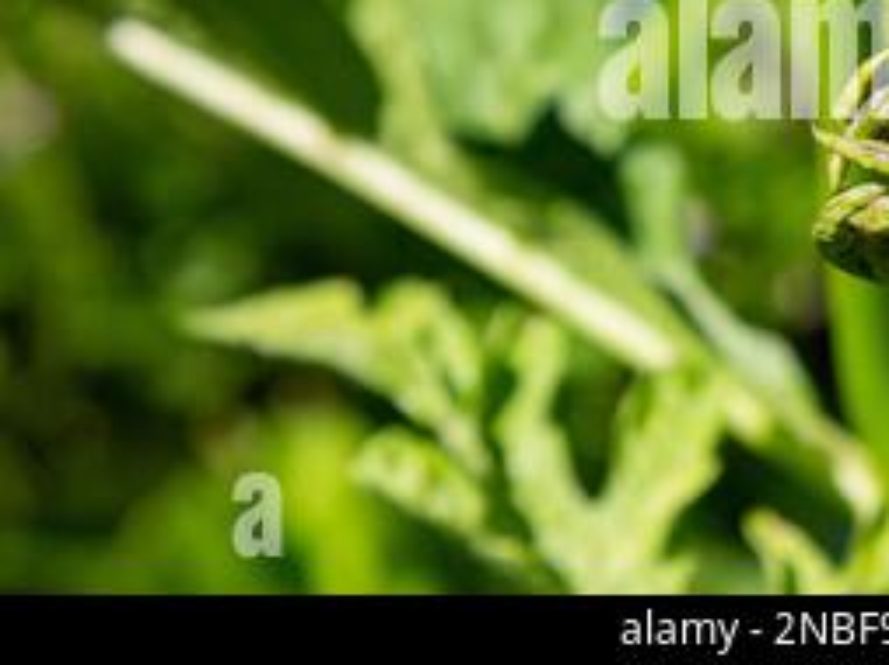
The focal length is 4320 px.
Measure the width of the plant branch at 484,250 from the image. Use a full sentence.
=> The span of the plant branch at 484,250 from edge to edge is 0.2 inches.
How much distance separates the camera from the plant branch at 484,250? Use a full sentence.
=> From the look of it, the plant branch at 484,250 is 16.8 inches from the camera.
